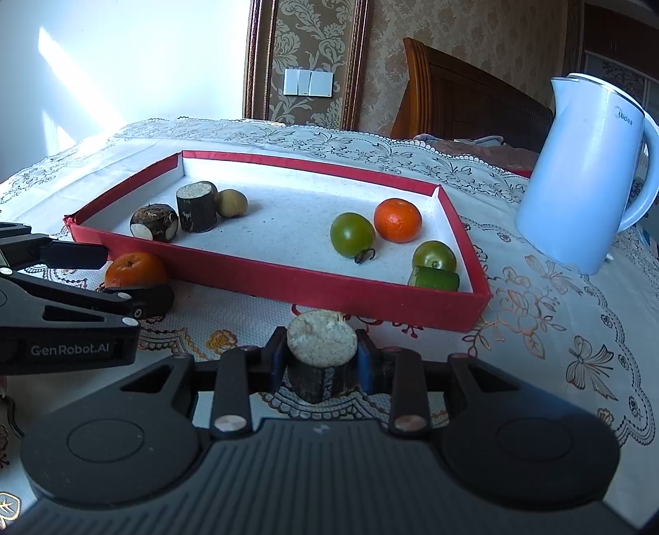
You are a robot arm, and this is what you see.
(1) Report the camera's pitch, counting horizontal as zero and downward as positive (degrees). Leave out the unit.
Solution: 37
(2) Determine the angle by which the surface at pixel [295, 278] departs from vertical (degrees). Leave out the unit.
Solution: 10
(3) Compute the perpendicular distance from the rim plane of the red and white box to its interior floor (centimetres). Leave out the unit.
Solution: 3.2
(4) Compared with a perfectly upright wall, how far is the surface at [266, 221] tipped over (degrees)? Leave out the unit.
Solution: 89
